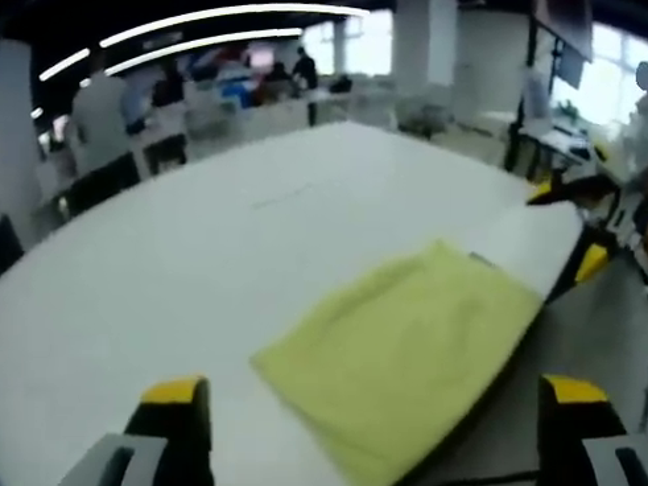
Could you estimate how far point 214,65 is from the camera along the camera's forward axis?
4.309m

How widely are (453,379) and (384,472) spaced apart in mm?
129

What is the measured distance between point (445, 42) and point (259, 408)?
16.360 ft

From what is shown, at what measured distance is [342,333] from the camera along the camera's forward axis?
0.329 meters

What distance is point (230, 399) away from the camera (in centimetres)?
27.4

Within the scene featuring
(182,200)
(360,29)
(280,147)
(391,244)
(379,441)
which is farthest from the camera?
(360,29)

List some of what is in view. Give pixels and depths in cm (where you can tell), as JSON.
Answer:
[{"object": "big white table", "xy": [202, 260], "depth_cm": 49.4}, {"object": "black cable", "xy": [467, 484]}, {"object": "folded yellow-green garment", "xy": [395, 351], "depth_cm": 29.8}]

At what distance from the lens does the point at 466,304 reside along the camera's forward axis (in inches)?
13.43

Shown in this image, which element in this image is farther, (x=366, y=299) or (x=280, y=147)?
(x=280, y=147)

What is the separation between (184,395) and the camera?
0.255 ft

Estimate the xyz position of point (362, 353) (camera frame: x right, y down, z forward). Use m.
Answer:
(0.041, 0.126, 0.302)

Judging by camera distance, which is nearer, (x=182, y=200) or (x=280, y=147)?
(x=182, y=200)

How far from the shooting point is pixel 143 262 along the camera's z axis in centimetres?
50.9

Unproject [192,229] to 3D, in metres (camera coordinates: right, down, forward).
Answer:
(-0.304, -0.036, 0.593)

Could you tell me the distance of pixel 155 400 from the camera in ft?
0.228

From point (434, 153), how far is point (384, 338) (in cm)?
80.1

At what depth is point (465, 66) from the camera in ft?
12.394

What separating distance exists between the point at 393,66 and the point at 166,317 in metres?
4.954
